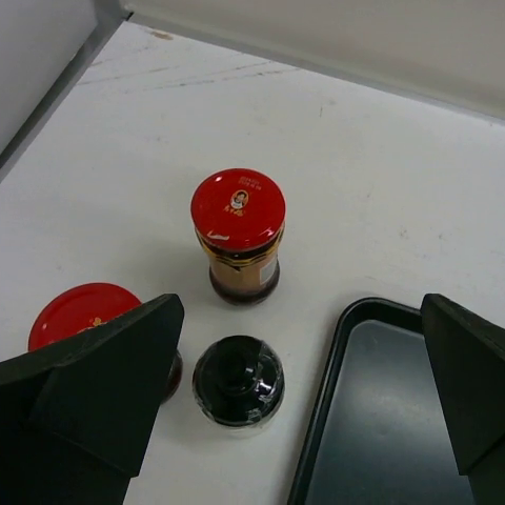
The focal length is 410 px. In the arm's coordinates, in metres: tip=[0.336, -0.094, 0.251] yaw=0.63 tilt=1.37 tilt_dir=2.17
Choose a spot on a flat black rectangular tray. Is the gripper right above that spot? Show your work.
Flat black rectangular tray: at (384, 442)
Spot straight below the gripper: (276, 375)
Offset right in the picture ≈ 0.104 m
Offset up in the picture ≈ -0.031 m
Picture right, in the arm's axes = (cos(yaw), sin(yaw)) = (cos(0.63), sin(0.63)) = (0.808, 0.589)
Picture up, in the arm's axes = (-sin(yaw), cos(yaw)) = (-0.589, 0.808)
Move = offset right × picture right + offset up × picture up = 0.104 × (0.808, 0.589) + (-0.031) × (-0.589, 0.808) = (0.102, 0.036) m
New position = tip + move = (0.336, -0.094) + (0.102, 0.036) = (0.438, -0.058) m
Distance to move = √(0.102² + 0.036²) = 0.108 m
Lined up (within 0.02 m)? 0.108 ≥ 0.02, so no
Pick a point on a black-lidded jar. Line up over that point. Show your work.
Black-lidded jar: at (238, 381)
Spot straight below the gripper: (276, 375)
Offset right in the picture ≈ -0.023 m
Offset up in the picture ≈ -0.006 m
Picture right, in the arm's axes = (cos(yaw), sin(yaw)) = (cos(0.63), sin(0.63)) = (0.808, 0.589)
Picture up, in the arm's axes = (-sin(yaw), cos(yaw)) = (-0.589, 0.808)
Move = offset right × picture right + offset up × picture up = -0.023 × (0.808, 0.589) + (-0.006) × (-0.589, 0.808) = (-0.015, -0.018) m
New position = tip + move = (0.336, -0.094) + (-0.015, -0.018) = (0.321, -0.112) m
Distance to move = √((-0.015)² + (-0.018)²) = 0.023 m
Lined up before the move (within 0.02 m)? 0.023 ≥ 0.02, so no
